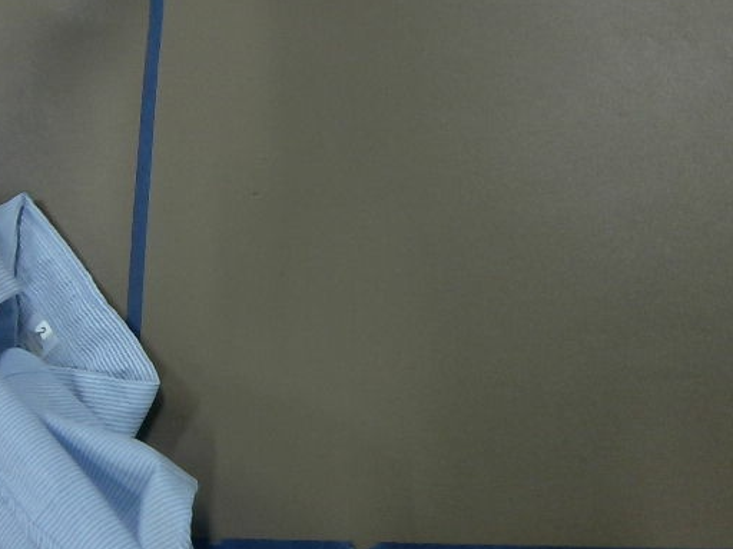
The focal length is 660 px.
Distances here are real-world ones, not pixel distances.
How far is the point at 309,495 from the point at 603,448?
0.456 feet

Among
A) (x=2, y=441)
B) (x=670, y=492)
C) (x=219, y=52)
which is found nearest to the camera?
(x=670, y=492)

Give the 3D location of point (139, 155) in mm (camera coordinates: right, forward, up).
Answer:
(-138, 402, 73)

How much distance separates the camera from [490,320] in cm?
32.0

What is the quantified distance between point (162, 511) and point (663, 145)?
0.962 ft

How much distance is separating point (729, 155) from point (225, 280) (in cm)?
26.1

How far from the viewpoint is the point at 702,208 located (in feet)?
1.00

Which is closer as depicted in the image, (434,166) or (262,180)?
(434,166)

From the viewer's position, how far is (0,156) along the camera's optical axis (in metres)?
0.43

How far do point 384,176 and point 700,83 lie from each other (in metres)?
0.16

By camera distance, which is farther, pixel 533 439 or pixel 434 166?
pixel 434 166

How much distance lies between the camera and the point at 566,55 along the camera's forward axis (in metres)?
0.34

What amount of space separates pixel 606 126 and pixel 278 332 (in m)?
0.20

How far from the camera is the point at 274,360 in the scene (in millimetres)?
346

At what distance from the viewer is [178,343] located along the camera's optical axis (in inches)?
14.28

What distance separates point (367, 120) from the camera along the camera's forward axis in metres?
0.36

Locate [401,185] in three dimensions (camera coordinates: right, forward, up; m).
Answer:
(0.019, 0.349, 0.047)

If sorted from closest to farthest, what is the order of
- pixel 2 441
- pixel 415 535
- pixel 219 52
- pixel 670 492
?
pixel 670 492 < pixel 415 535 < pixel 2 441 < pixel 219 52

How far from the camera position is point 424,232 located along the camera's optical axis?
0.34 meters

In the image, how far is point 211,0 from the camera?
413 mm

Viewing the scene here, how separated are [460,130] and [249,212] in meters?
0.12

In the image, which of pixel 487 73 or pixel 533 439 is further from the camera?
pixel 487 73

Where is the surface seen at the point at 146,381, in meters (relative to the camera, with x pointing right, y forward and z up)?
(-0.118, 0.359, -0.057)
